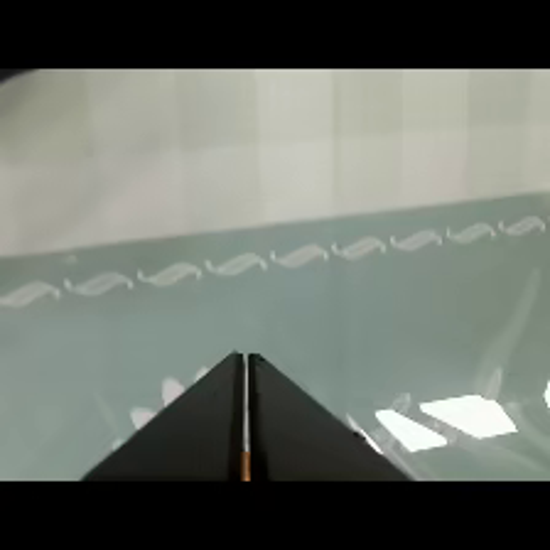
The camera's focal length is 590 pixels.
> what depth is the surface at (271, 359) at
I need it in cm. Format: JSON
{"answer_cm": 32.6}
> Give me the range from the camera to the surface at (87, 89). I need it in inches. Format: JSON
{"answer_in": 10.3}
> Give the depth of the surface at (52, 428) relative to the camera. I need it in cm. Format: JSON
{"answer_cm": 30.2}
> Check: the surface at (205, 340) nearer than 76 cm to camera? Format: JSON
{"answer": true}
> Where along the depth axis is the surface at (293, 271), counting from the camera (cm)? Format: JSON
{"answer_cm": 31.6}
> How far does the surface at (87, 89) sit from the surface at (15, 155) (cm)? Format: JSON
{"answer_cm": 4.3}
